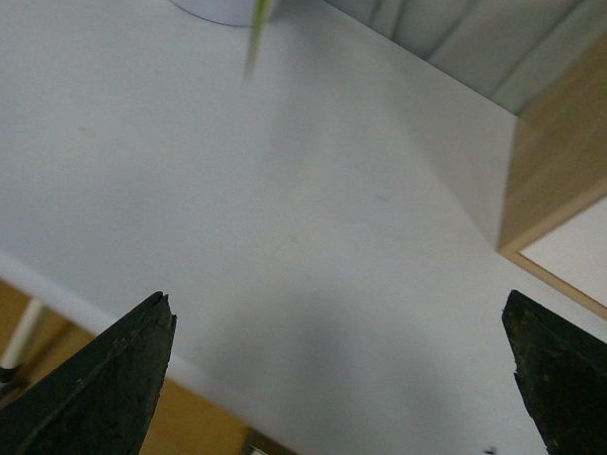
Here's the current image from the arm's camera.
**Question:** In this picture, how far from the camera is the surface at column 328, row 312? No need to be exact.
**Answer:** It's 11 inches away.

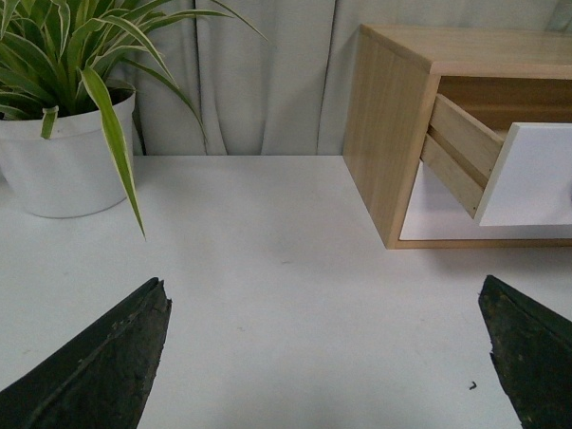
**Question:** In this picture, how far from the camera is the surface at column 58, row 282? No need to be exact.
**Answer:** It's 15 inches away.

